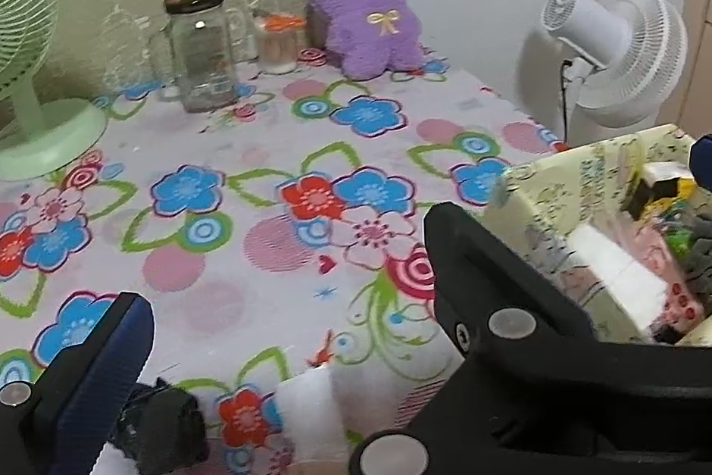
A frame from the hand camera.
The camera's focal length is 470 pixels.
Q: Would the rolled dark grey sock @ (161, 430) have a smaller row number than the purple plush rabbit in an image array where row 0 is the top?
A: no
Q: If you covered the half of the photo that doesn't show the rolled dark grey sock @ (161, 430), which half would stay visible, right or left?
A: left
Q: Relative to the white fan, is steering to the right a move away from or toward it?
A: toward
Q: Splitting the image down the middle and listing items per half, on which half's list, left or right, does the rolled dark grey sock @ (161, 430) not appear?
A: right
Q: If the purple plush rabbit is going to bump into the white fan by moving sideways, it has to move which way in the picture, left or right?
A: right
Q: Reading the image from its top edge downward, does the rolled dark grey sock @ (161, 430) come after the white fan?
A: yes
